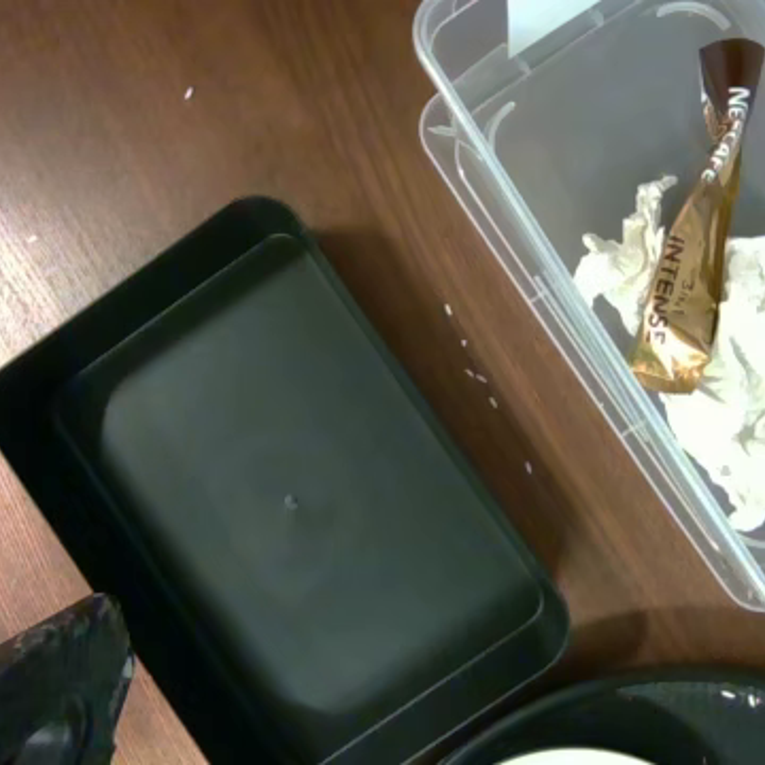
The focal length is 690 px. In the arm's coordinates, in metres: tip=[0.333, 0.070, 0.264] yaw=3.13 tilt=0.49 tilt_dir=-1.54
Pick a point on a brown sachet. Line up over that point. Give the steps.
Brown sachet: pixel (668, 360)
Spot straight below the gripper: (476, 467)
Offset right in the picture ≈ 0.092 m
Offset up in the picture ≈ 0.055 m
Picture right, in the arm's axes = (cos(yaw), sin(yaw)) = (cos(3.13), sin(3.13)) = (-1.000, 0.012)
Picture up, in the arm's axes = (-sin(yaw), cos(yaw)) = (-0.012, -1.000)
Move = offset right × picture right + offset up × picture up = 0.092 × (-1.000, 0.012) + 0.055 × (-0.012, -1.000) = (-0.093, -0.054) m
New position = tip + move = (0.333, 0.070) + (-0.093, -0.054) = (0.240, 0.016) m
Distance to move = √((-0.093)² + (-0.054)²) = 0.108 m
Lined up before moving (within 0.02 m)? 0.108 ≥ 0.02, so no
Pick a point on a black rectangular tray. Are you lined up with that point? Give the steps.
Black rectangular tray: pixel (262, 498)
Spot straight below the gripper: (476, 467)
Offset right in the picture ≈ -0.114 m
Offset up in the picture ≈ -0.019 m
Picture right, in the arm's axes = (cos(yaw), sin(yaw)) = (cos(3.13), sin(3.13)) = (-1.000, 0.012)
Picture up, in the arm's axes = (-sin(yaw), cos(yaw)) = (-0.012, -1.000)
Move = offset right × picture right + offset up × picture up = -0.114 × (-1.000, 0.012) + (-0.019) × (-0.012, -1.000) = (0.114, 0.018) m
New position = tip + move = (0.333, 0.070) + (0.114, 0.018) = (0.447, 0.088) m
Distance to move = √(0.114² + 0.018²) = 0.115 m
Lined up (within 0.02 m)? 0.115 ≥ 0.02, so no
